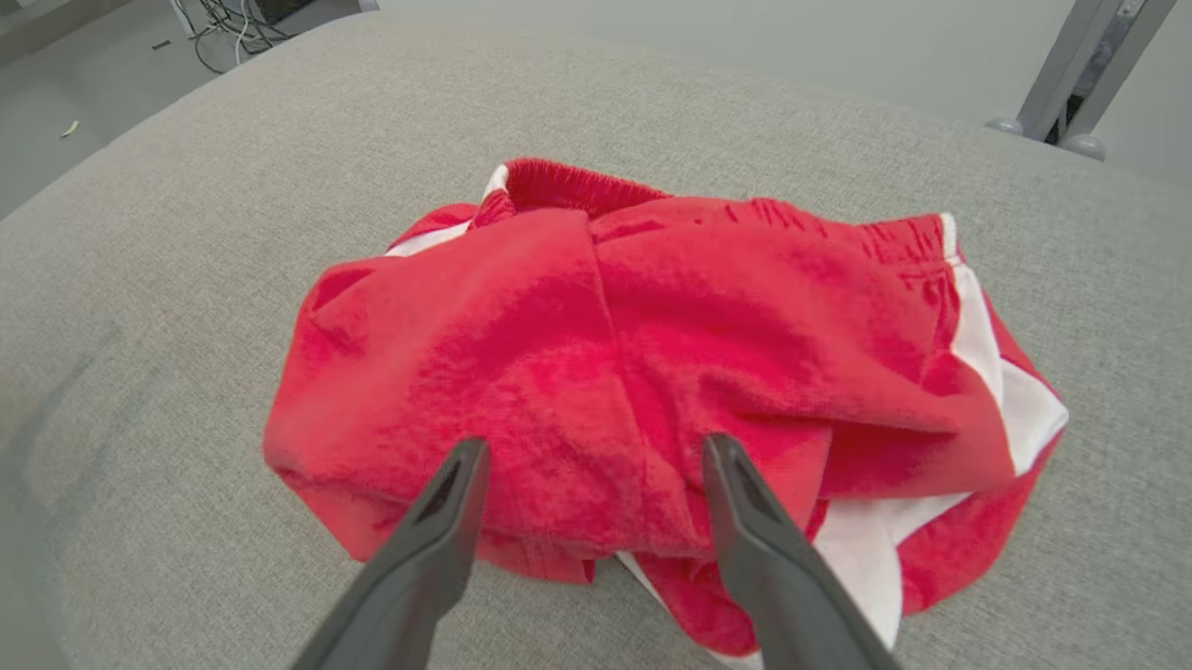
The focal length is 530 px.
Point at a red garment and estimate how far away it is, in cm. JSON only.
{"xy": [596, 318], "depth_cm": 11.1}
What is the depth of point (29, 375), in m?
0.258
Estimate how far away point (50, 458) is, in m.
0.227
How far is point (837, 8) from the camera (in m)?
0.514
